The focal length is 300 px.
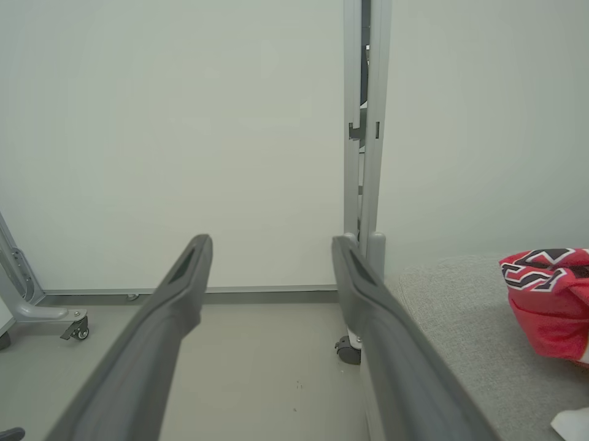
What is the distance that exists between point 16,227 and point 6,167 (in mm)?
184

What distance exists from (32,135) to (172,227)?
0.408 metres

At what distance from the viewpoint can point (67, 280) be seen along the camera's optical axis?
84.4 cm

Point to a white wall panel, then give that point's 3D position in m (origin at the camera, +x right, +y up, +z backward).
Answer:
[175, 141], at (-0.277, 0.185, -0.671)

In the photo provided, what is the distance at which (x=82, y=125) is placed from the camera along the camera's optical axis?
2.136ft

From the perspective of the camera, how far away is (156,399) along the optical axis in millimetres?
62

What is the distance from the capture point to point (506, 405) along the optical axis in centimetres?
26.2

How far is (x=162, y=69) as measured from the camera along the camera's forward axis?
60.6 centimetres

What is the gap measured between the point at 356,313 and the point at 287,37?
0.635 meters

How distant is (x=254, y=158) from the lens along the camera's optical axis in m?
0.691

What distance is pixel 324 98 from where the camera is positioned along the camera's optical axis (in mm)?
640

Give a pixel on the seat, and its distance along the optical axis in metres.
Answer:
(458,330), 0.339 metres

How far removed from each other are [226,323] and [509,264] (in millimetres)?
697

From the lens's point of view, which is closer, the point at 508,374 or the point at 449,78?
the point at 508,374

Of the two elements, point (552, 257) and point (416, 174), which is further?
point (416, 174)

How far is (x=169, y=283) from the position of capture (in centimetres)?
8.5

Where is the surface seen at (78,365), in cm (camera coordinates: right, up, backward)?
(-55.6, -37.6, -70.7)

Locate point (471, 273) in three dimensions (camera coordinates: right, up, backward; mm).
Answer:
(229, -69, -416)

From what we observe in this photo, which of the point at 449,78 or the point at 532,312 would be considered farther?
the point at 449,78
